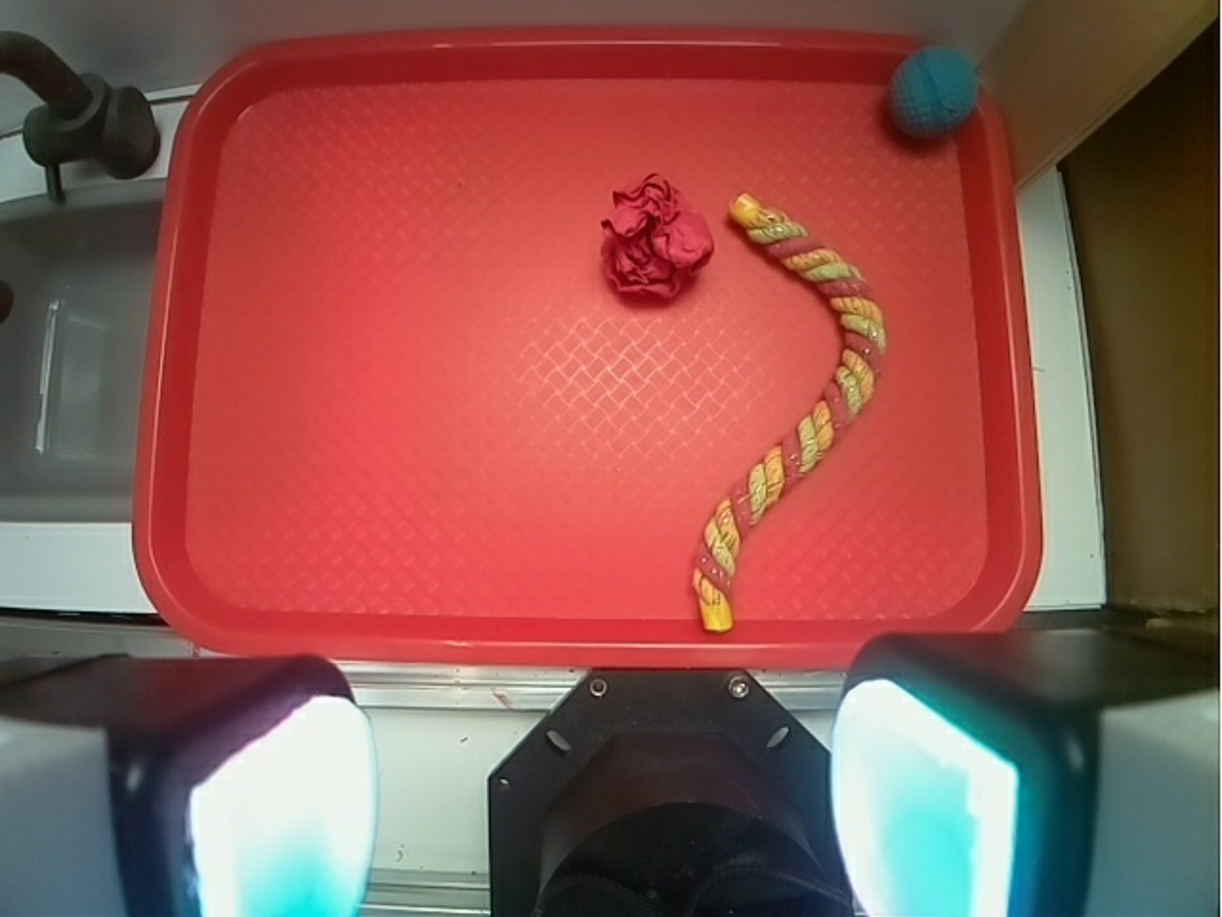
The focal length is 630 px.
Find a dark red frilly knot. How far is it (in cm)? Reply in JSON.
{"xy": [655, 239], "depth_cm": 25.8}
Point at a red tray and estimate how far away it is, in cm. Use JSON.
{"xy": [382, 476], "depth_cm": 28.5}
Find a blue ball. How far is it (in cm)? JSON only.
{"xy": [934, 92], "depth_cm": 27.0}
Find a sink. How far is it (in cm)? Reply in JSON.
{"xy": [60, 383], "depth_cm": 29.4}
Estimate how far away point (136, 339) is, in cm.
29.6
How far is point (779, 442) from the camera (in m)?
0.280
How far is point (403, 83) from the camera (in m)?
0.303
